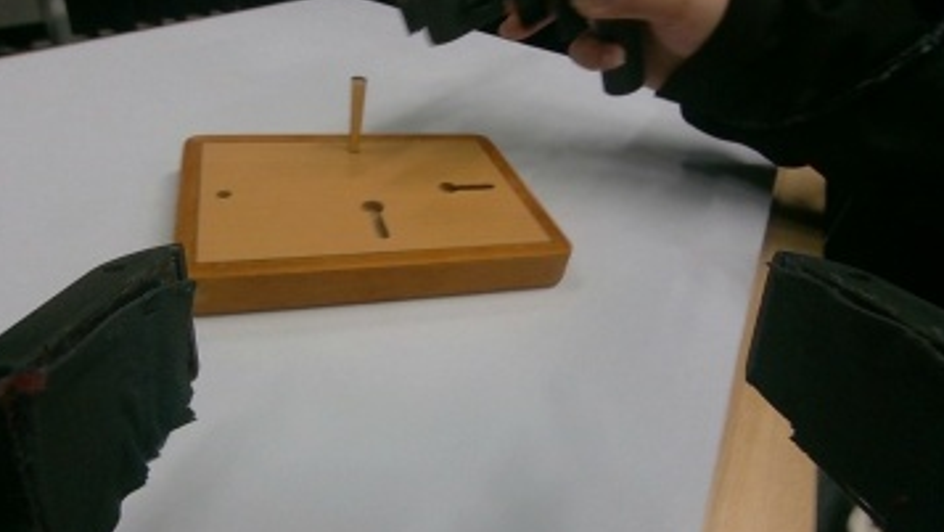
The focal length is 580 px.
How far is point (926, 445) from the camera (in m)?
0.064
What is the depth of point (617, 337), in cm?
24.7
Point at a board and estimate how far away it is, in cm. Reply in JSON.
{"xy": [360, 221], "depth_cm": 25.8}
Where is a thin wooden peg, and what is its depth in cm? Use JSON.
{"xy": [355, 115], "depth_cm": 29.6}
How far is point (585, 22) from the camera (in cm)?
32.2
